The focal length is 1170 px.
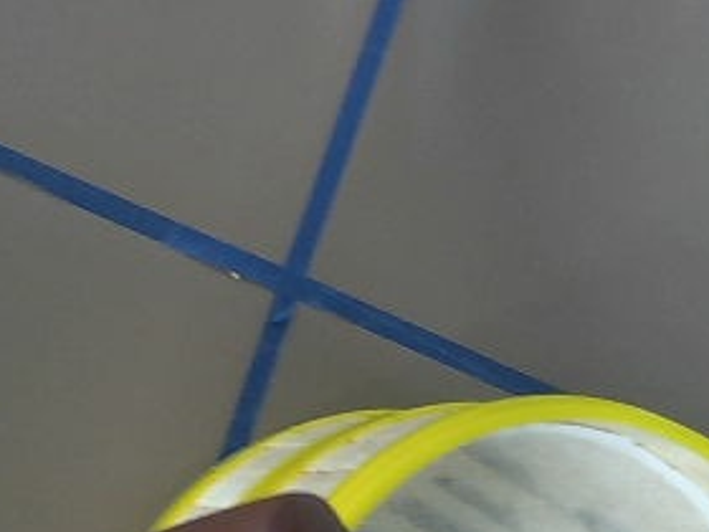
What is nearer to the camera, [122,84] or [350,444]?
[350,444]

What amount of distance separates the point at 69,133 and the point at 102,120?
0.044 ft

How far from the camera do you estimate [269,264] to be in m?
0.437

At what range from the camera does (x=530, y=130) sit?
1.647 ft

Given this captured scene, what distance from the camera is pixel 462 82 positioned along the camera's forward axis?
49.0cm

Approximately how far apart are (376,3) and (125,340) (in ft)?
0.564

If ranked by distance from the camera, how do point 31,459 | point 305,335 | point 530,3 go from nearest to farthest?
point 31,459 < point 305,335 < point 530,3

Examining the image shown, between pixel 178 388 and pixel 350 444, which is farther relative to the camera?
pixel 178 388

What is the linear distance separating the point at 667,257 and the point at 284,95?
183 millimetres

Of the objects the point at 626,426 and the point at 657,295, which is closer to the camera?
the point at 626,426

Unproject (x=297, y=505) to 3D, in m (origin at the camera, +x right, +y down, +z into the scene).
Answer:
(-0.008, 0.032, 0.156)

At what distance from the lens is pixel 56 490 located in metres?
0.385

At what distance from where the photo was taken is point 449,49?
490mm

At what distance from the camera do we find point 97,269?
0.406 m

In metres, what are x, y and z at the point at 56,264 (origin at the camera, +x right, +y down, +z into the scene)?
(-0.103, -0.001, 0.399)

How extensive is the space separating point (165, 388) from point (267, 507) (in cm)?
26.2

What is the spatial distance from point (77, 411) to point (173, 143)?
10.5 cm

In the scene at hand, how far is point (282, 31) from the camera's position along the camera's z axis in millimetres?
457

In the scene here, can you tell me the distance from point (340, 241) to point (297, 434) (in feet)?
0.299

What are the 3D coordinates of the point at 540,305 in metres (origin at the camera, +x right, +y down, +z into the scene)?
(0.074, 0.016, 0.489)

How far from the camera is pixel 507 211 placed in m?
0.490

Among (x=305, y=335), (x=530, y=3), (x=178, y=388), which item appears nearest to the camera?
(x=178, y=388)

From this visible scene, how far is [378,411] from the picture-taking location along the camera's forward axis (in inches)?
16.20
